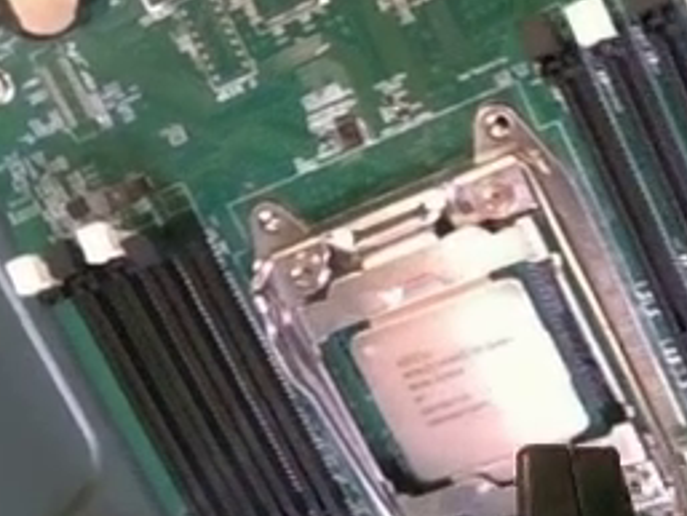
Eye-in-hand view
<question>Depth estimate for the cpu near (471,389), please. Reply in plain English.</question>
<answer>Looks like 0.226 m.</answer>
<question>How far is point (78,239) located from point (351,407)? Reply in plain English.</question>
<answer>I get 0.074 m.</answer>
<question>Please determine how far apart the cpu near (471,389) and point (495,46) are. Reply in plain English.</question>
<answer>My estimate is 0.073 m.</answer>
